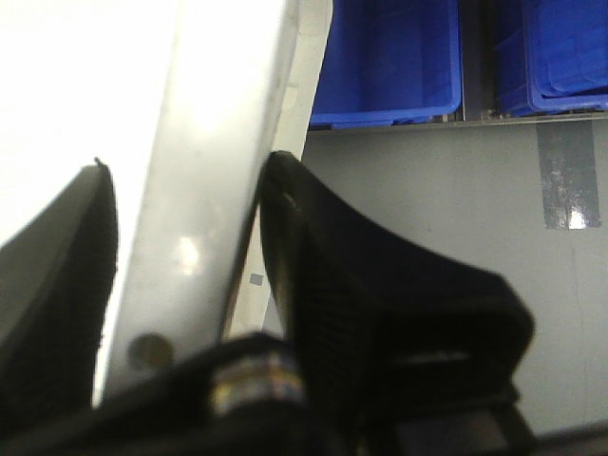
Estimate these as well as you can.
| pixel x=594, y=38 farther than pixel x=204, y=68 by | 21 inches |
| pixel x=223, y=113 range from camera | 4 inches |
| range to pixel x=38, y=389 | 3 inches |
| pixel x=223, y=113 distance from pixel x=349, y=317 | 2 inches |
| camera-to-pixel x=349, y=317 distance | 3 inches |
